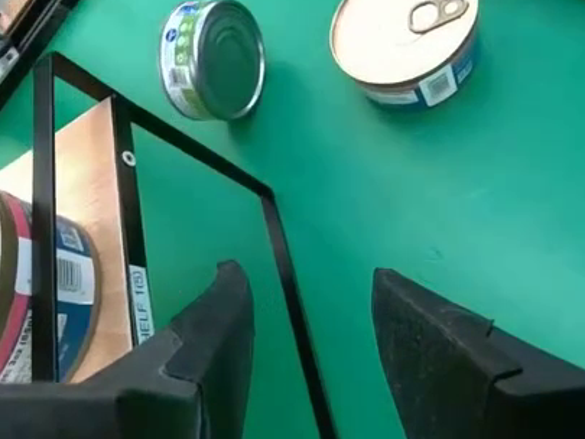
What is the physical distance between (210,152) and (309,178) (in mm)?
82

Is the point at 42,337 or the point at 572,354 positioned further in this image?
the point at 572,354

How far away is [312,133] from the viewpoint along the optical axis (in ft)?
1.110

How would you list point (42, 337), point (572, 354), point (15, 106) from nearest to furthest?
point (42, 337), point (572, 354), point (15, 106)

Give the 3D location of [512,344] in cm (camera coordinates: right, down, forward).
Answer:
(3.2, 1.8, 7.1)

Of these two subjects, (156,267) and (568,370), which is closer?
(568,370)

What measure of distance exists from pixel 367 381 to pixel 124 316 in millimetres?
156

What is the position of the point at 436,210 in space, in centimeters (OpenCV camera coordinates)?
(8.4, -0.6, 28.2)

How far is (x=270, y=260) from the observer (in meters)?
0.323

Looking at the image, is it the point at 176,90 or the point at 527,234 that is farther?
the point at 176,90

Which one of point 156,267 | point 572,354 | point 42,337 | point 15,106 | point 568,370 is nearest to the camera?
point 568,370

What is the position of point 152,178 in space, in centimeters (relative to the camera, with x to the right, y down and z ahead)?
(-12.1, -3.5, 39.8)

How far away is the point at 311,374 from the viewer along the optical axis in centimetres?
28.5

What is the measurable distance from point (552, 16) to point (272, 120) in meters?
0.191

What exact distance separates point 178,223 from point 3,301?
0.236 meters

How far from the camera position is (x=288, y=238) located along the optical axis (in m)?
0.322

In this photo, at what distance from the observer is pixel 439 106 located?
0.300m

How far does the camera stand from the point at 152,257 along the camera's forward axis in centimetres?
37.2

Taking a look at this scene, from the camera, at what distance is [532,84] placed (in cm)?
27.8

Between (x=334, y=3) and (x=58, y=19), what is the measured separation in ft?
1.205

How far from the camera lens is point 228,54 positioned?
32.2 cm

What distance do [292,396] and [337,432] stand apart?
34 mm

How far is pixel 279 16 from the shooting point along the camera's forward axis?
389mm
